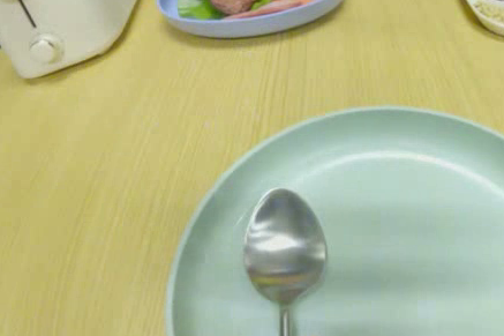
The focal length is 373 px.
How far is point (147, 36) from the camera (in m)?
0.336
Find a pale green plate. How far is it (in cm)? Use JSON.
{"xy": [472, 274], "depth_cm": 16.5}
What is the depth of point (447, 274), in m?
0.166
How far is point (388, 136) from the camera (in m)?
0.207
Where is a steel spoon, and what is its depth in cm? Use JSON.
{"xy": [284, 248], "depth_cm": 16.1}
